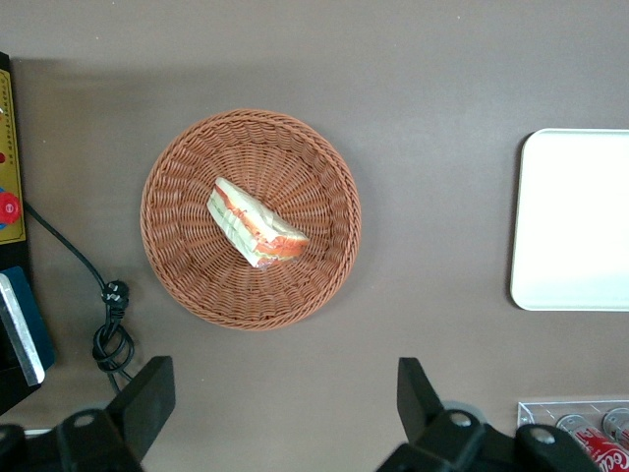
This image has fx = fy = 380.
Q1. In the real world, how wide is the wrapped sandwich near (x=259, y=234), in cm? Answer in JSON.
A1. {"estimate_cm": 6.2}

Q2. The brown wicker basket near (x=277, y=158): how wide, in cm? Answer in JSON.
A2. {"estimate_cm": 28.7}

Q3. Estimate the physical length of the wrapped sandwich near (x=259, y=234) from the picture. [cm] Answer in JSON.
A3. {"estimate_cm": 13.6}

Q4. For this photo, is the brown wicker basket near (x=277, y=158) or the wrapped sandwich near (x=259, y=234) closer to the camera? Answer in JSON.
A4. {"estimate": "wrapped sandwich"}

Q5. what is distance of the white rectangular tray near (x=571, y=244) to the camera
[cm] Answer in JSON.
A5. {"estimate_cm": 55.9}

